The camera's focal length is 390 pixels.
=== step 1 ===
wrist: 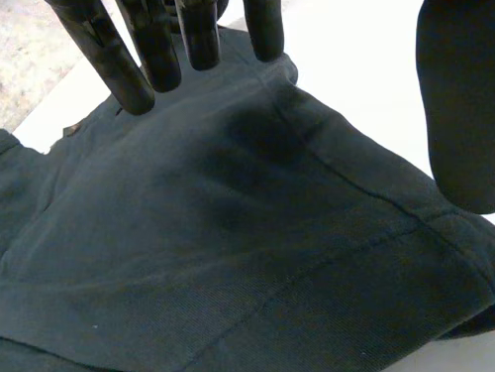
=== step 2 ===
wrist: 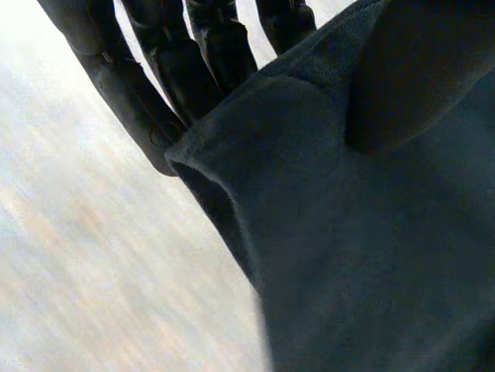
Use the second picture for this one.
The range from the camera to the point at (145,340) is 23 inches.
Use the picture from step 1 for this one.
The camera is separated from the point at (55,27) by 30 inches.
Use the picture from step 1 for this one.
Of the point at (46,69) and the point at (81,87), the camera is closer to the point at (81,87).
